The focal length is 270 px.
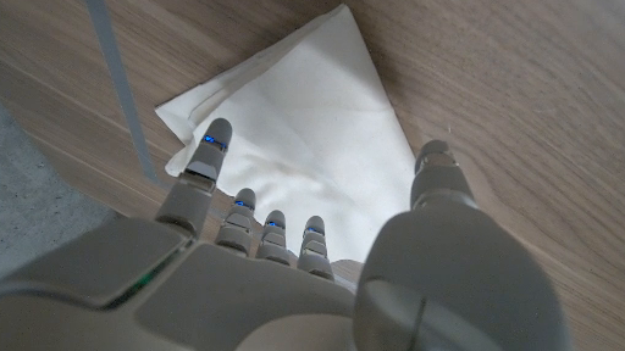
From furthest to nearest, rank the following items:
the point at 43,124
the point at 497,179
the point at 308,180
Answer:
the point at 43,124 > the point at 308,180 > the point at 497,179

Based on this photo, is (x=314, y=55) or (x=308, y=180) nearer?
(x=314, y=55)

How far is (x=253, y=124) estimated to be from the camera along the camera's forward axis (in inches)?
8.53

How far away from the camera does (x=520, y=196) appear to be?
0.186m

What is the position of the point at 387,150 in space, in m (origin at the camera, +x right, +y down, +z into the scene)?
(0.052, -0.016, 0.185)

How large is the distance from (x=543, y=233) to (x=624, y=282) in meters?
0.083

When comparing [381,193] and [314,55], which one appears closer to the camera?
[314,55]

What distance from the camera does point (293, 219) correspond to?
304 millimetres

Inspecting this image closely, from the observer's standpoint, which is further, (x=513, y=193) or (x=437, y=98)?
(x=513, y=193)

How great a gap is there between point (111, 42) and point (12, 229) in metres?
0.528

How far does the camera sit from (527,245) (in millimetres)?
215

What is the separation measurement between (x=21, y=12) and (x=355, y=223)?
13.31 inches

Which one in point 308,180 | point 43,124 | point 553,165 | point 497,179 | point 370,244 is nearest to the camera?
point 553,165

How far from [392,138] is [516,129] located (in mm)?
72

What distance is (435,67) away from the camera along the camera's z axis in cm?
15.2

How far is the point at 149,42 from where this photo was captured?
223 mm

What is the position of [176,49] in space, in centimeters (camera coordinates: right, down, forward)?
(-10.1, -8.7, 21.8)

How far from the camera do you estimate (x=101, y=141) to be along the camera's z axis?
0.380m

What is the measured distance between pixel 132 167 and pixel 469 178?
0.426 metres

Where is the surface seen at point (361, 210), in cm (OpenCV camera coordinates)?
(4.5, 2.9, 23.9)

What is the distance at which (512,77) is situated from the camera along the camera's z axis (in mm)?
140

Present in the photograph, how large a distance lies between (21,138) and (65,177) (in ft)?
0.347

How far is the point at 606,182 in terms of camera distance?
156mm
